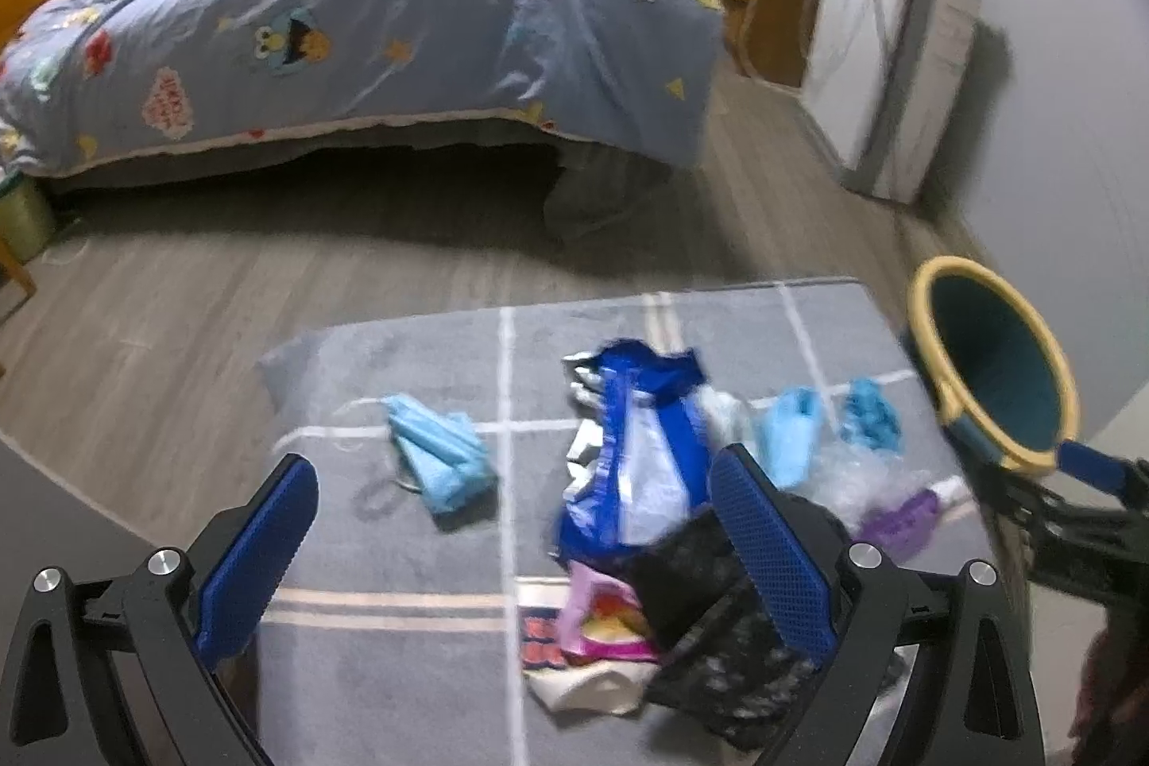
In reality, the blue face mask at pixel column 446, row 459 is 4.6cm wide.
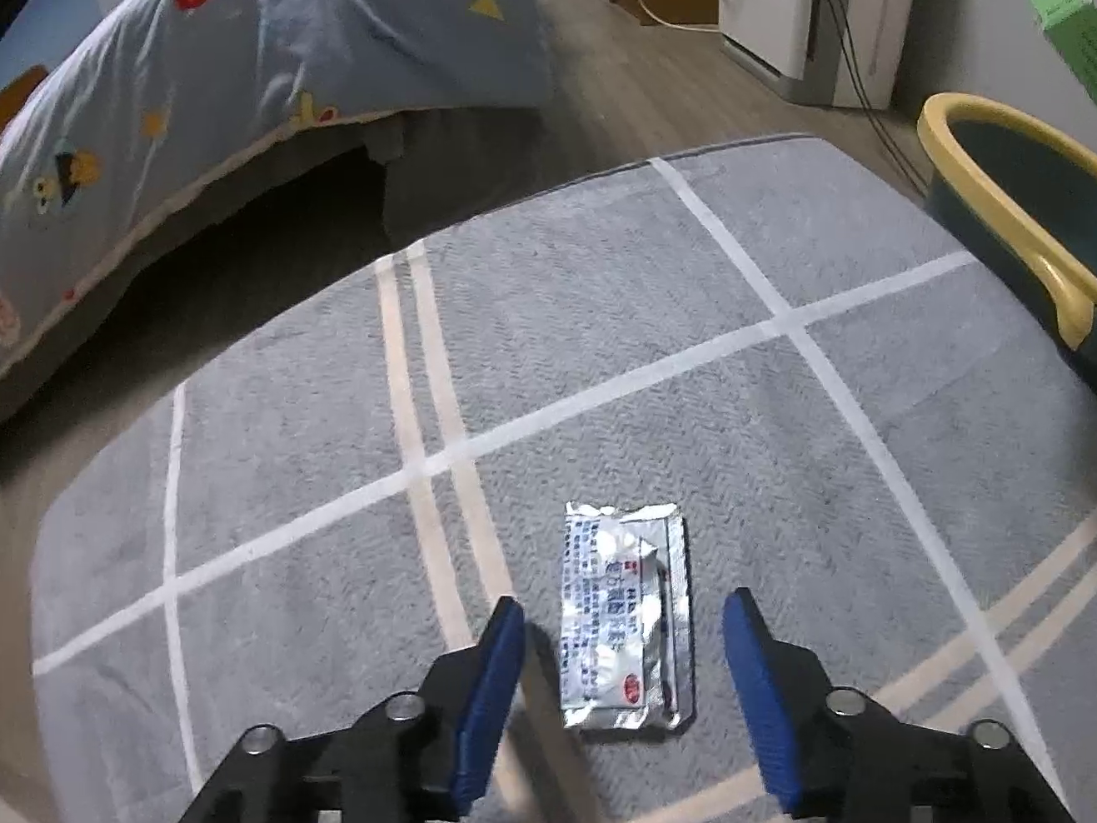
In reality, the silver foil blister pack at pixel column 626, row 645 is 3.2cm wide.
